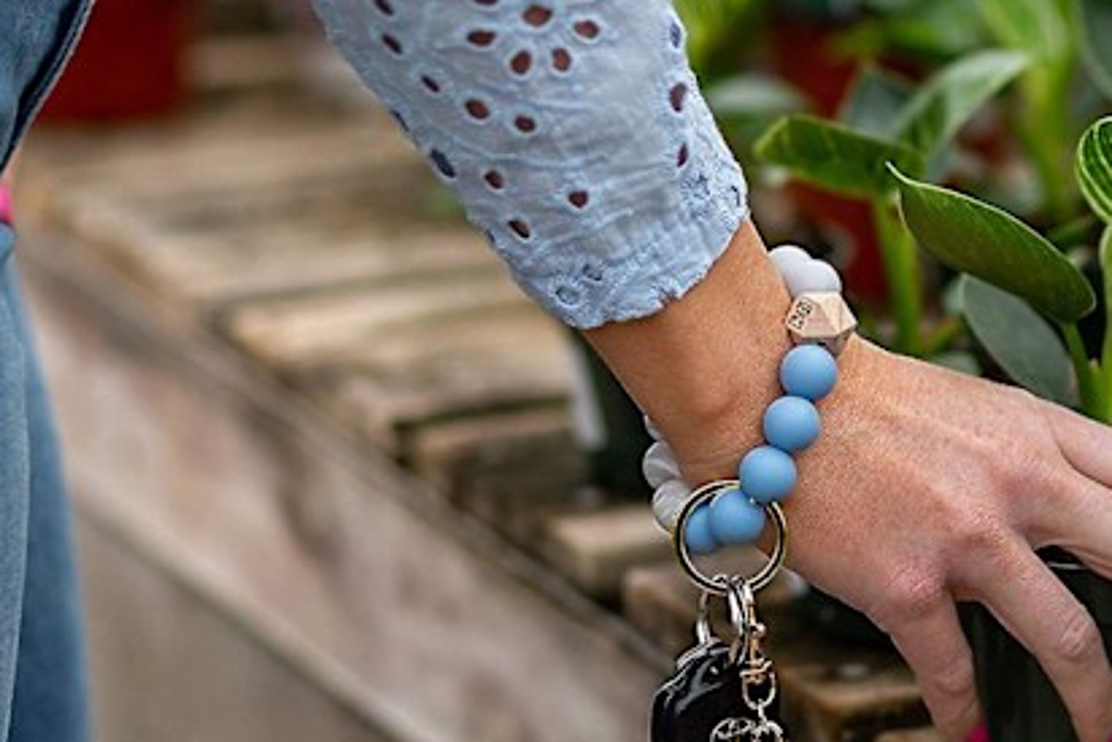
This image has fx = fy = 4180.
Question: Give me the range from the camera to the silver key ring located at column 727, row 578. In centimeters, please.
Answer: 115.4 centimeters.

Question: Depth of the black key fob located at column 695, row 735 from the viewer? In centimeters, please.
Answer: 115.9 centimeters.

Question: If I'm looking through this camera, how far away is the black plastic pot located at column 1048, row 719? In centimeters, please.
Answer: 122.5 centimeters.

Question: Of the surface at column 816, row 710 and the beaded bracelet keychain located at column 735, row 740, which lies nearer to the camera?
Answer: The beaded bracelet keychain located at column 735, row 740.

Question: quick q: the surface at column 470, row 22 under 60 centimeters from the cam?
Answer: No.

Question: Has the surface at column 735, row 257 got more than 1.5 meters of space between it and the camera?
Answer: No.

